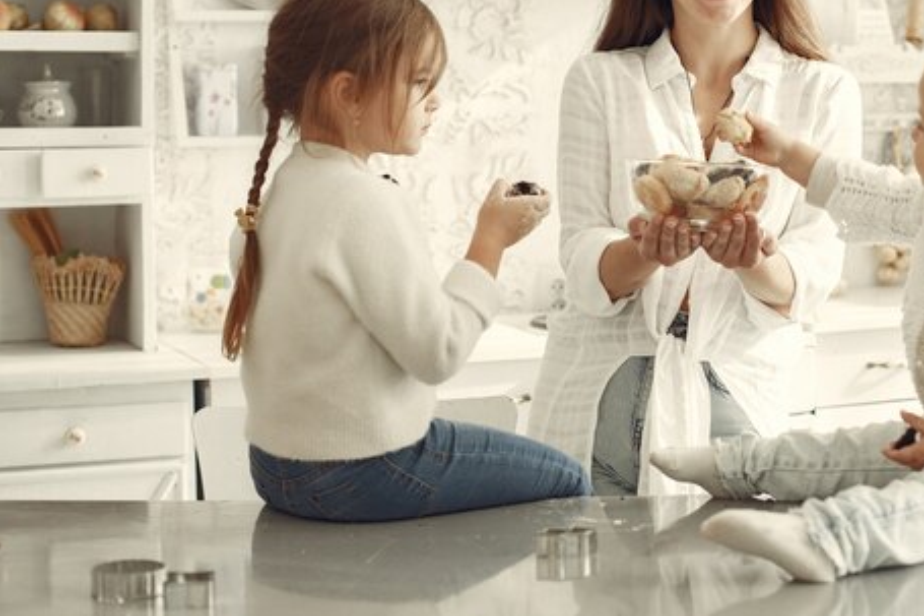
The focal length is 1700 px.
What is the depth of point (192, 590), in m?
1.479
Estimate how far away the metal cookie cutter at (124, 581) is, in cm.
148.2
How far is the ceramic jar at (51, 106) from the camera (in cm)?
362.9
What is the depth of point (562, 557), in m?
1.584
